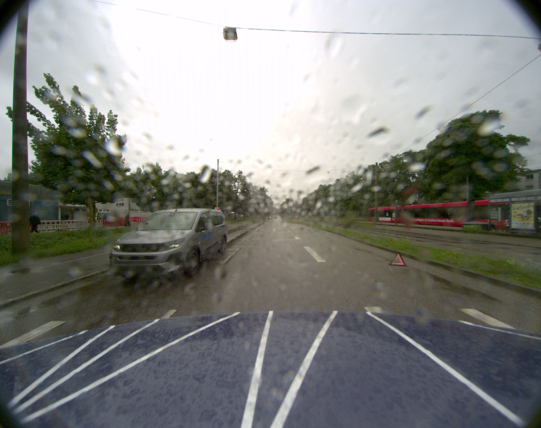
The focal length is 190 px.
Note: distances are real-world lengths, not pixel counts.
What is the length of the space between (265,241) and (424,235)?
14.8 metres

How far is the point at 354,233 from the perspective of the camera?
13937mm

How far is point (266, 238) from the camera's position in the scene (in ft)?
44.4

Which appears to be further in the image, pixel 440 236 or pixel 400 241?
pixel 440 236

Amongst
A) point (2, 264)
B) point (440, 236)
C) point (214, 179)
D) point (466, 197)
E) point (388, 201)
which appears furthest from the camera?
point (214, 179)

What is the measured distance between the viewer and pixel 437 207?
26.0 meters

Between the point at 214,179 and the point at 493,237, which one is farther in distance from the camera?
the point at 214,179

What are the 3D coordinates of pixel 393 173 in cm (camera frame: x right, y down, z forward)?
(2926, -1016, 4567)

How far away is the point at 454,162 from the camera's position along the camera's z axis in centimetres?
3157

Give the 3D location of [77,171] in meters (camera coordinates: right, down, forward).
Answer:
(-8.33, -1.93, 8.17)

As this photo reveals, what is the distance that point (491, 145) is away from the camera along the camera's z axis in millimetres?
29993

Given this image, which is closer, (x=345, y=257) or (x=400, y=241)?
(x=345, y=257)

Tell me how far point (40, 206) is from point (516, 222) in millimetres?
50830

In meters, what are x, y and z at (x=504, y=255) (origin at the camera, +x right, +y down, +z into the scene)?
(10.13, 1.68, 8.24)

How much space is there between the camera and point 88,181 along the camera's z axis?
8.63 metres

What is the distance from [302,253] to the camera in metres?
8.10

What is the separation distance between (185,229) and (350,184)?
79.3 meters

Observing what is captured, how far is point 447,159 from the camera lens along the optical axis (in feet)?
108

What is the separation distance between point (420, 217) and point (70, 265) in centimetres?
3740

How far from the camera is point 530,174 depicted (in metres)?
49.4

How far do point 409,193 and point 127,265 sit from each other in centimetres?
5472

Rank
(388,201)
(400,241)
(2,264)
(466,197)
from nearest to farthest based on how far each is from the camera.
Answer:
(2,264) < (400,241) < (466,197) < (388,201)

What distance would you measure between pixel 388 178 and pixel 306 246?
53.2 meters
